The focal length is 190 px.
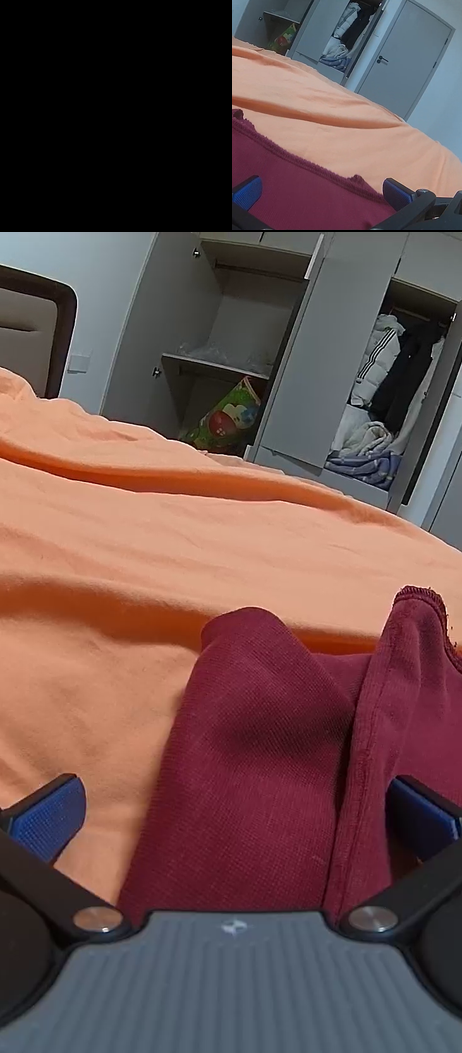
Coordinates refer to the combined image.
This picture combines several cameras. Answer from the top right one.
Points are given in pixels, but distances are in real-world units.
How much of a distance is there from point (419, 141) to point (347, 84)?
2.215 metres

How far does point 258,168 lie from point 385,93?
2693mm

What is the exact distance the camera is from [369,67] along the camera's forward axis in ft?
8.608

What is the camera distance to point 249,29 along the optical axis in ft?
7.872

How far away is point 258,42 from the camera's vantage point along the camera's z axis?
109.37 inches

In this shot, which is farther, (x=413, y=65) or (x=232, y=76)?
(x=413, y=65)

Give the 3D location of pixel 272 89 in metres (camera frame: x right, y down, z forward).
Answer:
(-0.146, -0.054, 0.353)

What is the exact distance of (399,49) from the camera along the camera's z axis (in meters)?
2.517

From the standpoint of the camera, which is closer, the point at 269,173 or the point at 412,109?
the point at 269,173

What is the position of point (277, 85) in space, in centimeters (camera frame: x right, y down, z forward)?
(-14.8, -6.5, 38.4)

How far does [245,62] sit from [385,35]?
2416 millimetres

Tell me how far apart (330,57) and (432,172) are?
2.425m

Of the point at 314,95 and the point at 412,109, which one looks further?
the point at 412,109

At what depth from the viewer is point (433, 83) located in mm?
2580

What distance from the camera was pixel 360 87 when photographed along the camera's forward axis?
271.0cm

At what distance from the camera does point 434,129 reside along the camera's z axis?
250.9 centimetres

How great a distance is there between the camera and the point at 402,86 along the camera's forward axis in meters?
2.663
